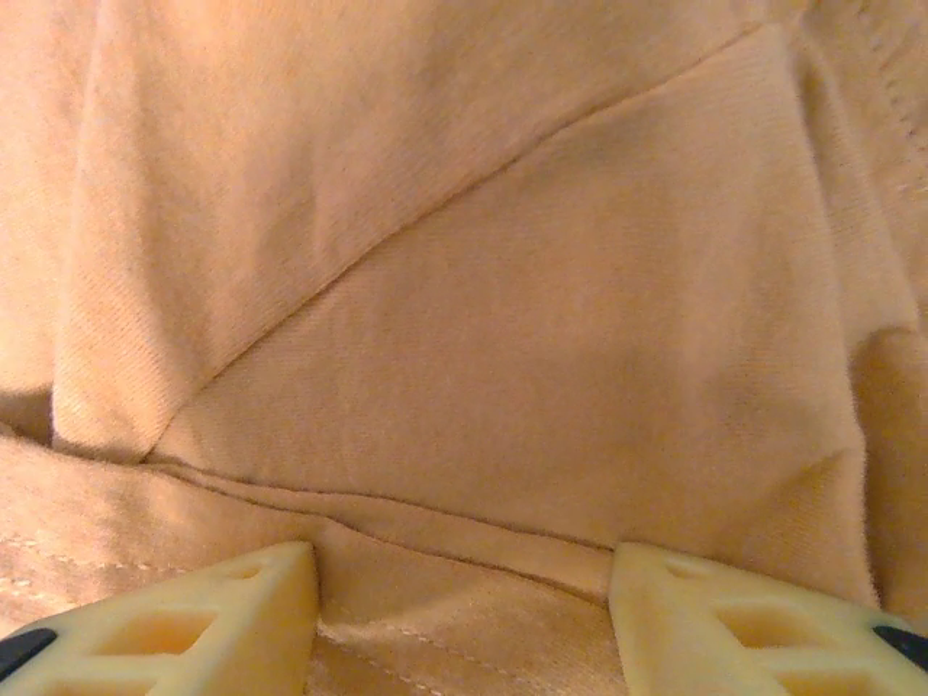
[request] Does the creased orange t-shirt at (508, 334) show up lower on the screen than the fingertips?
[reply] no
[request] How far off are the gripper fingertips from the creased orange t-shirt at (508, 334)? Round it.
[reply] 4 cm
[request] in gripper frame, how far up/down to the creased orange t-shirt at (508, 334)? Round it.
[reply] 4 cm up
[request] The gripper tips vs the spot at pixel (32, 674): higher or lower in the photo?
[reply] higher
